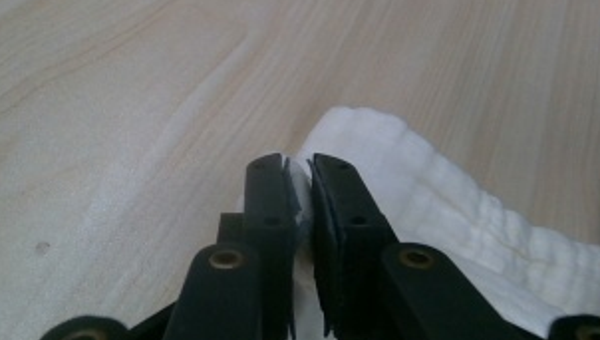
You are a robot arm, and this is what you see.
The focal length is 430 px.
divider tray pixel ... Not in this picture.
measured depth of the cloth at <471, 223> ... 5.2 in.
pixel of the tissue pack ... No tissue pack in view.
